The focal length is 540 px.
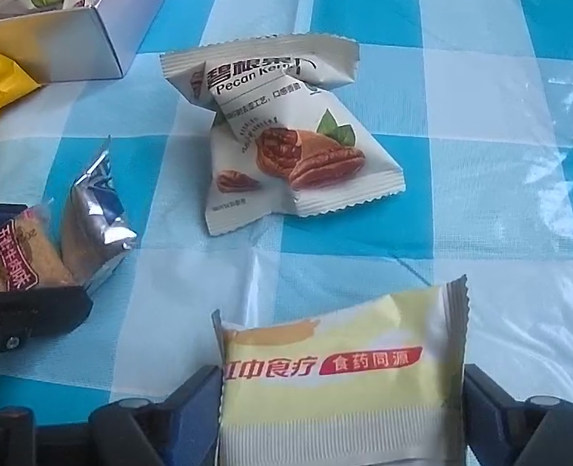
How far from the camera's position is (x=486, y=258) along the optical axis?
7.43 inches

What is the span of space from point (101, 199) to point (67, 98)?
0.315ft

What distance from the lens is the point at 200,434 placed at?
11.7 centimetres

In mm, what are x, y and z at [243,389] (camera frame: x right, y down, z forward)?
(-11, 39, 136)

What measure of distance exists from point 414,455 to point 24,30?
0.24 m

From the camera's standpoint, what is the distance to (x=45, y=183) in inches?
9.10

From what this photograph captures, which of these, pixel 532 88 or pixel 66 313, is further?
pixel 532 88

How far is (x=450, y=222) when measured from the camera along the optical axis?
0.649 ft

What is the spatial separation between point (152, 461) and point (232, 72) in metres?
0.14

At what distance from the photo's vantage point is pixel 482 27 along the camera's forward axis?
0.820ft

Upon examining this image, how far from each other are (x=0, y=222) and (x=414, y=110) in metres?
0.18

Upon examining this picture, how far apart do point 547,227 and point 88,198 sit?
6.66 inches

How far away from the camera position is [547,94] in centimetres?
22.5

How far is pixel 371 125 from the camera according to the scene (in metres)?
0.22

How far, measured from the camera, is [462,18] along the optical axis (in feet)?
0.83

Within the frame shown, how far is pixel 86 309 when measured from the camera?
0.19 m

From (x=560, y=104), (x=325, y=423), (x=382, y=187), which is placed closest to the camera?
(x=325, y=423)

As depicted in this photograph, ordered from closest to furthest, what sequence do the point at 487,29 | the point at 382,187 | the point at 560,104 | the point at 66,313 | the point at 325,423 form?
the point at 325,423, the point at 66,313, the point at 382,187, the point at 560,104, the point at 487,29

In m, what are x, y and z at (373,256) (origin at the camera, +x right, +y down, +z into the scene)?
(0.031, 0.008, 0.195)

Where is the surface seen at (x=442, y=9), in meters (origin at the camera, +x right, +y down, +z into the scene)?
(0.078, -0.116, 0.259)

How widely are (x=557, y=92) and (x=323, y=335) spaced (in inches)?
6.57

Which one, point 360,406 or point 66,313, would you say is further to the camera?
point 66,313
